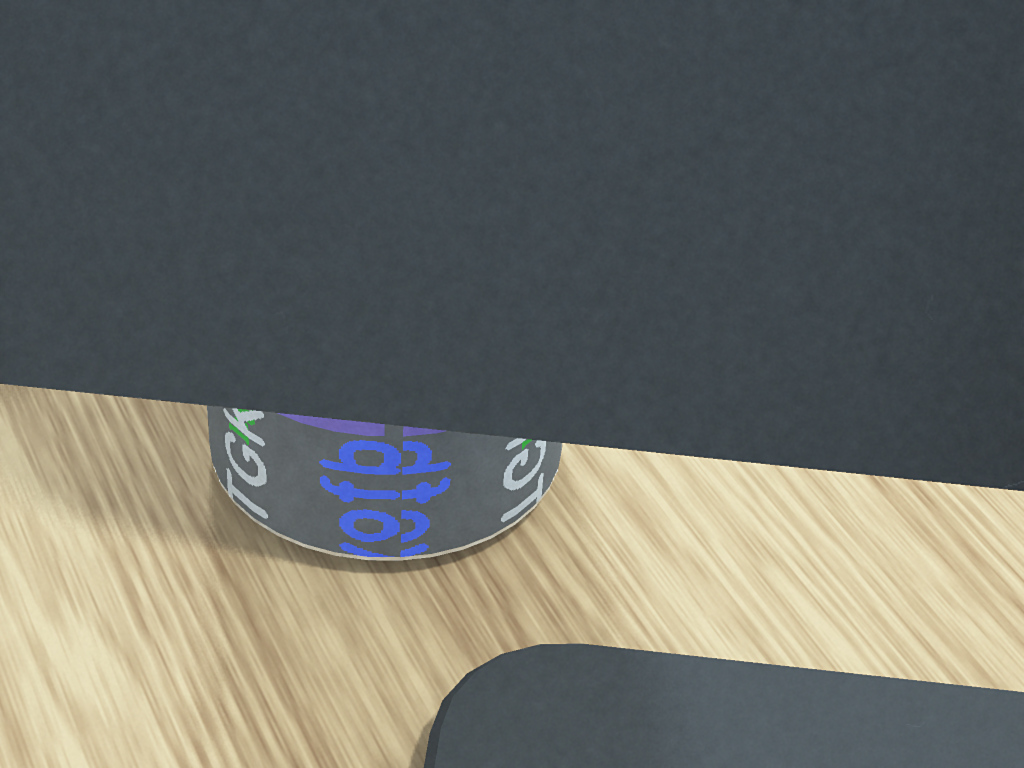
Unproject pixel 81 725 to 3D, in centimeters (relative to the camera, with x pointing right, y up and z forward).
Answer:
(-7.8, -6.2, 35.0)

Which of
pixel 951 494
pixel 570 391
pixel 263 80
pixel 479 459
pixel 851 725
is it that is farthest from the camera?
pixel 951 494

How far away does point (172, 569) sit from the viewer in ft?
1.252

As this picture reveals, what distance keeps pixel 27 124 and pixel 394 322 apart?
4.2 cm

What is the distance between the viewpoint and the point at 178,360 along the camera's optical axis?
0.694ft

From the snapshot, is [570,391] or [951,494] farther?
[951,494]

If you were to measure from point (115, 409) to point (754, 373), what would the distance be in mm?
241

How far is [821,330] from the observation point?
20.0 cm

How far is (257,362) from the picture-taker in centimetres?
21.0

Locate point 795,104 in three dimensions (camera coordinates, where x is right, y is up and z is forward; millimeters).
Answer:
(27, 27, 184)

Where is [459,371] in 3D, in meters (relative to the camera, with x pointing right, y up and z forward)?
(-0.006, 0.001, 0.208)

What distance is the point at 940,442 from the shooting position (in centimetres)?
20.8

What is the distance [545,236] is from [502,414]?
0.95 inches

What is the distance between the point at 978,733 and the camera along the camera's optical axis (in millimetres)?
346

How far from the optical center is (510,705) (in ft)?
1.133

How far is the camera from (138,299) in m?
0.207

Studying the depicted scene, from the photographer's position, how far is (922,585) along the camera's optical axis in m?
0.389

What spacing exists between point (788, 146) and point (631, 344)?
0.029m

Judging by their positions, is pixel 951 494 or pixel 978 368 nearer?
pixel 978 368

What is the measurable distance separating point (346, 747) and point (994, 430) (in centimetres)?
17.5

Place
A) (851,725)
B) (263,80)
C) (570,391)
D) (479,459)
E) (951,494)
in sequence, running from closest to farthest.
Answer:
(263,80)
(570,391)
(851,725)
(479,459)
(951,494)

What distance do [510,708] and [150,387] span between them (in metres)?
0.148

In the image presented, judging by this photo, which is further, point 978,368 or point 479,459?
point 479,459
